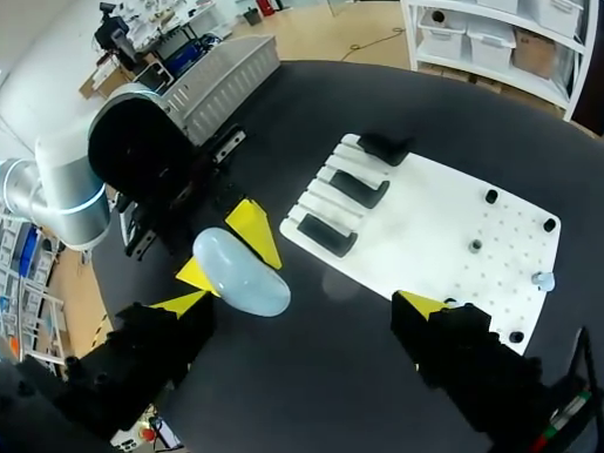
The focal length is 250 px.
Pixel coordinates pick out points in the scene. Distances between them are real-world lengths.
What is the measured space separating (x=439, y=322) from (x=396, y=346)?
0.154 m

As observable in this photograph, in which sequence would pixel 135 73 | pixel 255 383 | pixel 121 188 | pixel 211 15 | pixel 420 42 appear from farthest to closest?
1. pixel 211 15
2. pixel 135 73
3. pixel 420 42
4. pixel 255 383
5. pixel 121 188

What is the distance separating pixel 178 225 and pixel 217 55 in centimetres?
63.1

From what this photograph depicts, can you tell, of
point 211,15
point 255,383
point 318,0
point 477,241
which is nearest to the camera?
point 477,241

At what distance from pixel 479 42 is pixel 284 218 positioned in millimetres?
1517

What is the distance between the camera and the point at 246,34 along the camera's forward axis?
283.3 centimetres

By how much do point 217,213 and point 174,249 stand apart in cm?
4.0

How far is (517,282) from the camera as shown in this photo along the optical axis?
0.163 meters

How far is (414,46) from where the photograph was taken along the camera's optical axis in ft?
3.771

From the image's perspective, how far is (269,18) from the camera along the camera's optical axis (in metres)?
2.920

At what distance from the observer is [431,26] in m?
0.921

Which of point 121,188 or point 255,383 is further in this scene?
point 255,383

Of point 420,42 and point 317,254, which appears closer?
point 317,254

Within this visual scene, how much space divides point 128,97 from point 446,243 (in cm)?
28.7

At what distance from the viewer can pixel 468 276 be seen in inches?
7.40

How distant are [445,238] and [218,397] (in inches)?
12.01

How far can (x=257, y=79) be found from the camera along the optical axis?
454mm

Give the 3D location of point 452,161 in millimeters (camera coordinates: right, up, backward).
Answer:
(173, 73, -242)

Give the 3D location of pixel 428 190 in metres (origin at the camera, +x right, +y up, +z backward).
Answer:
(0.133, 0.036, -0.235)

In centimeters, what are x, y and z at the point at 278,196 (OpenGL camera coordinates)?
(-3.0, 3.8, -31.4)

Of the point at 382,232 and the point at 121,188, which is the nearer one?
the point at 121,188

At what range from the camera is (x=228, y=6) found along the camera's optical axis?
296.3 centimetres

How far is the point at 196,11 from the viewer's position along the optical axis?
2.663m
